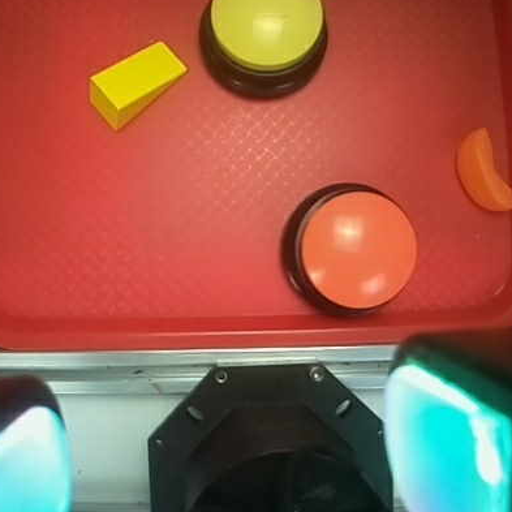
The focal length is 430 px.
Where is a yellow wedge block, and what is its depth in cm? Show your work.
Location: (137, 82)
Edge pixels: (97, 110), (170, 49)
Span in the image = sqrt((170 - 97)^2 + (110 - 49)^2) = 95 px
Real span ≈ 6.3 cm
Depth = focal length * real span / span in the image = 430 * 6.3 / 95 = 28.5 cm
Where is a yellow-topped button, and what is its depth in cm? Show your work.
Location: (266, 18)
Edge pixels: (209, 20), (323, 20)
Span in the image = 323 - 209 = 114 px
Real span ≈ 7.1 cm
Depth = focal length * real span / span in the image = 430 * 7.1 / 114 = 26.8 cm
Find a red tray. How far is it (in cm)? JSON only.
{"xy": [20, 269], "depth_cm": 27.8}
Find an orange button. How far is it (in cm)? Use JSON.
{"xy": [357, 249], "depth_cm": 25.2}
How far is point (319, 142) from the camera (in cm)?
28.6
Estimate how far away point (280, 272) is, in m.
0.28
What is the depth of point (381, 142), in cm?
28.6
